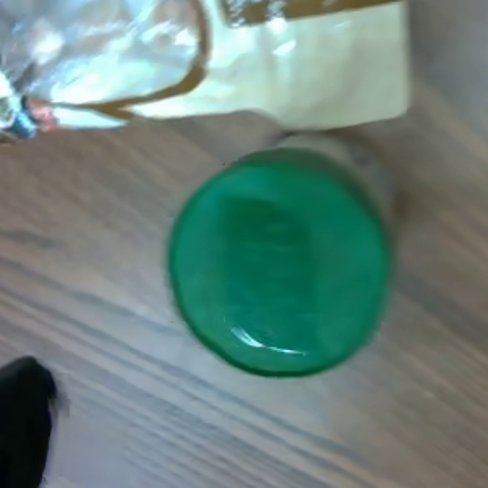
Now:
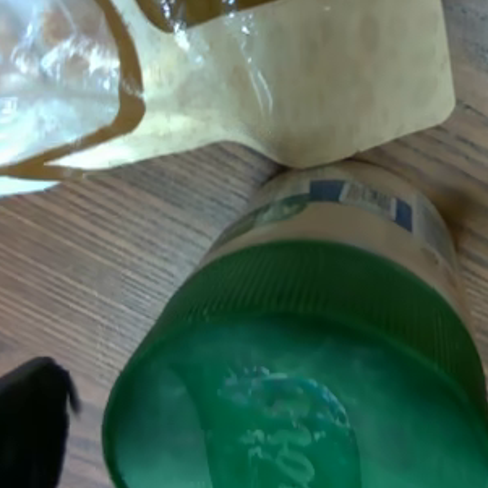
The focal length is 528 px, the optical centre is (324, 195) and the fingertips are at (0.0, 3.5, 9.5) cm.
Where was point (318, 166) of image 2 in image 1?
[313, 131]
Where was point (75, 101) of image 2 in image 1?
[156, 65]
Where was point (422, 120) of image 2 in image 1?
[385, 111]
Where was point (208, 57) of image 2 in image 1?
[253, 47]
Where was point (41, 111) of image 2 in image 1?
[131, 68]
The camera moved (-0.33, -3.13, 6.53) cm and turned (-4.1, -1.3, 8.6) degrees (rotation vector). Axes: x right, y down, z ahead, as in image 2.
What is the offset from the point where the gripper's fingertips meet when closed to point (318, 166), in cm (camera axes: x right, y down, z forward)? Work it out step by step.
Same point in image 1: (313, 131)
Lens distortion: small
Corrected for the turn = (313, 131) rotated by (4.1, 1.3, -8.6) degrees = (312, 94)
Disparity in y = 94 - 166 = -72 px
Pixels from centre = 94 - 195 = -101 px
Depth = (focal length * move down - pixels from centre * move ahead) / disparity = (528 * (-3.13) - (-101) * 6.53) / (-72) = (-1652.64 - (-659.53)) / (-72) = -993.11 / (-72) = 13.8 cm
Right of the camera = (x - centre x) * depth / focal length = (318 - 324) * 13.8 / 528 = -0.2 cm
Down from the camera = (y - centre y) * depth / focal length = (166 - 195) * 13.8 / 528 = -0.8 cm
Offset = (right, down, depth) - fingertips = (-0.2, -0.8, 13.8) - (0.0, 3.5, 9.5) = (-0.2, -4.3, 4.3) cm
Between the fingers? no
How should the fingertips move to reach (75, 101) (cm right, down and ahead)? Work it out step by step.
Same point in image 1: (156, 65)
Lens distortion: small
Corrected for the turn = (156, 65) rotated by (4.1, 1.3, -8.6) degrees = (146, 52)
Disparity in x = 146 - 75 = 71 px
Pixels from centre = 146 - 324 = -178 px
Depth = (focal length * move right - pixels from centre * move ahead) / disparity = (528 * (-0.33) - (-178) * 6.53) / 71 = (-174.24 - (-1162.34)) / 71 = 988.1 / 71 = 13.9 cm
Right of the camera = (x - centre x) * depth / focal length = (75 - 324) * 13.9 / 528 = -6.6 cm
Down from the camera = (y - centre y) * depth / focal length = (101 - 195) * 13.9 / 528 = -2.5 cm
Offset = (right, down, depth) - fingertips = (-6.6, -2.5, 13.9) - (0.0, 3.5, 9.5) = (-6.6, -6.0, 4.4) cm
Between the fingers? no
